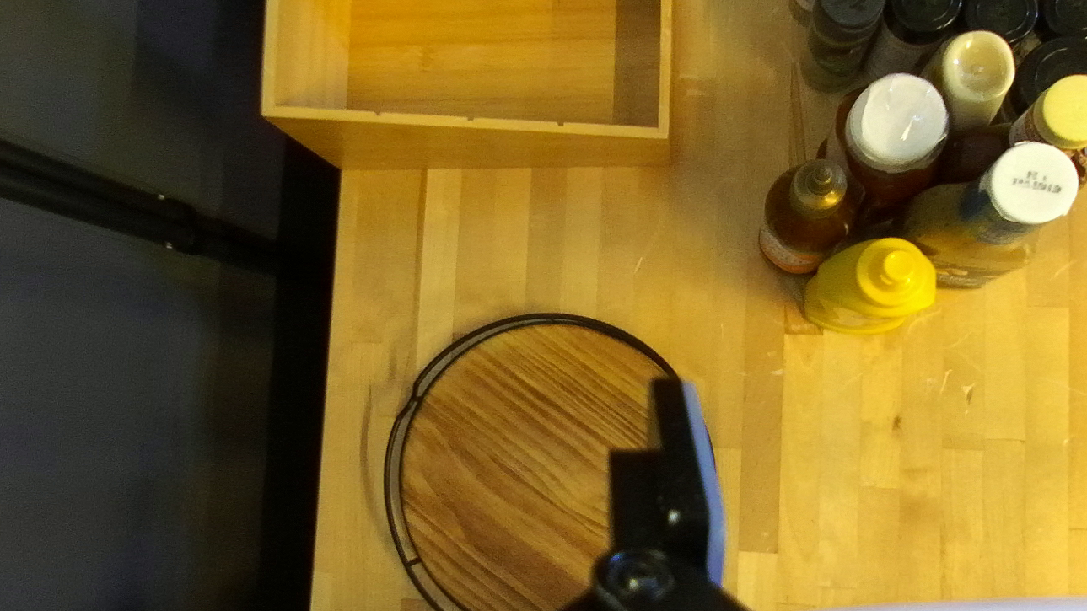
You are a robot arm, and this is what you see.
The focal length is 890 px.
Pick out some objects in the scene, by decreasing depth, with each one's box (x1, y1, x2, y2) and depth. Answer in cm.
1. bottle with cream cap: [923, 30, 1014, 132], 52.2 cm
2. bottle with yellow cap: [804, 238, 936, 334], 51.7 cm
3. bottle with cream cap: [826, 73, 948, 223], 51.1 cm
4. bottle with cream cap: [899, 142, 1079, 288], 47.8 cm

